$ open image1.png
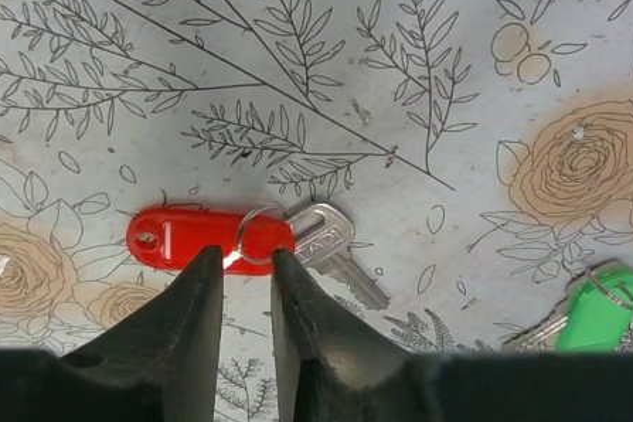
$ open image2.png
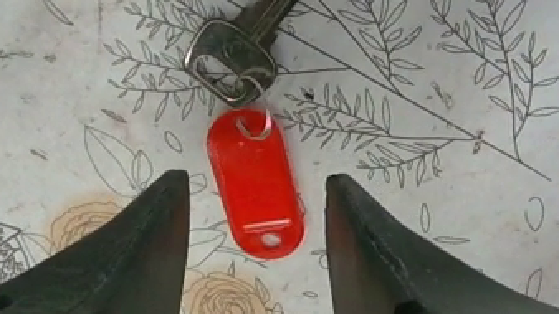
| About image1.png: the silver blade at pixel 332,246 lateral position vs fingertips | right by 25 mm |
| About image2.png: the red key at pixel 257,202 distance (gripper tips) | 38 mm |
